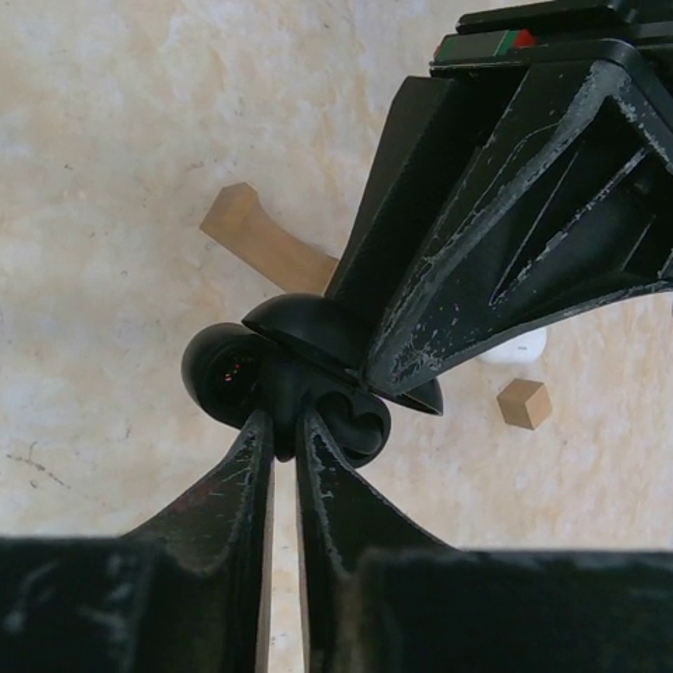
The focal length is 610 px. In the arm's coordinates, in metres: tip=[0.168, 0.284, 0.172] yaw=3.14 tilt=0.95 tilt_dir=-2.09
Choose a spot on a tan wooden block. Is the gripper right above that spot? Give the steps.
Tan wooden block: pixel (296, 267)
Where the gripper would land: (93, 361)
Error right in the image ≈ 0.103 m
Error up in the image ≈ 0.045 m
Image right, in the arm's axes = (cos(yaw), sin(yaw)) = (cos(3.14), sin(3.14)) = (-1.000, 0.002)
Image up, in the arm's axes = (-sin(yaw), cos(yaw)) = (-0.002, -1.000)
Move = error right · image right + error up · image up = 0.103 · (-1.000, 0.002) + 0.045 · (-0.002, -1.000) = (-0.103, -0.045) m
New position = tip + move = (0.168, 0.284) + (-0.103, -0.045) = (0.065, 0.239) m
Distance to move = √((-0.103)² + (-0.045)²) = 0.112 m
Lined up (within 0.02 m)? 0.112 ≥ 0.02, so no
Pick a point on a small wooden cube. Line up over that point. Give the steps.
Small wooden cube: pixel (523, 400)
Where the gripper would land: (93, 361)
Error right in the image ≈ 0.291 m
Error up in the image ≈ -0.044 m
Image right, in the arm's axes = (cos(yaw), sin(yaw)) = (cos(3.14), sin(3.14)) = (-1.000, 0.002)
Image up, in the arm's axes = (-sin(yaw), cos(yaw)) = (-0.002, -1.000)
Move = error right · image right + error up · image up = 0.291 · (-1.000, 0.002) + (-0.044) · (-0.002, -1.000) = (-0.291, 0.045) m
New position = tip + move = (0.168, 0.284) + (-0.291, 0.045) = (-0.123, 0.329) m
Distance to move = √((-0.291)² + 0.045²) = 0.294 m
Lined up before the move (within 0.02 m)? 0.294 ≥ 0.02, so no
